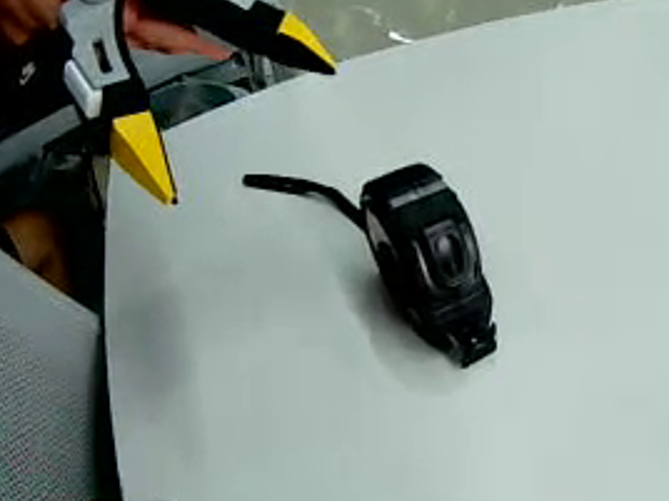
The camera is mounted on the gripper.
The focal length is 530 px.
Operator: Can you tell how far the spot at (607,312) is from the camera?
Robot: ~28.3 centimetres
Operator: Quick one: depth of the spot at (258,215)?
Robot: ~43.3 centimetres
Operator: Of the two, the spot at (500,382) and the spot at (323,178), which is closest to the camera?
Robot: the spot at (500,382)
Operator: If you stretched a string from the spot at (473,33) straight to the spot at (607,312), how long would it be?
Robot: ~47.4 centimetres
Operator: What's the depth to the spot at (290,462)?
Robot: ~26.5 centimetres
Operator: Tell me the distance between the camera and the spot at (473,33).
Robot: ~63.2 centimetres
